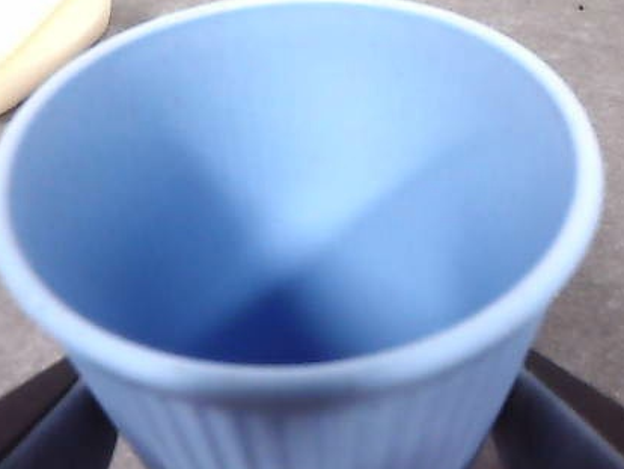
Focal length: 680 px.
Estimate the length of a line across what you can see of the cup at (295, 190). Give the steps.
Real size ≈ 7.6 cm
Endpoints: (149, 465), (396, 1)
Size in pixels = sqrt((396 - 149)^2 + (465 - 1)^2) = 526 px
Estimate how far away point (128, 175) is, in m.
0.109
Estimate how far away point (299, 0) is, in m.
0.110
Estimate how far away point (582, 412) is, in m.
0.098
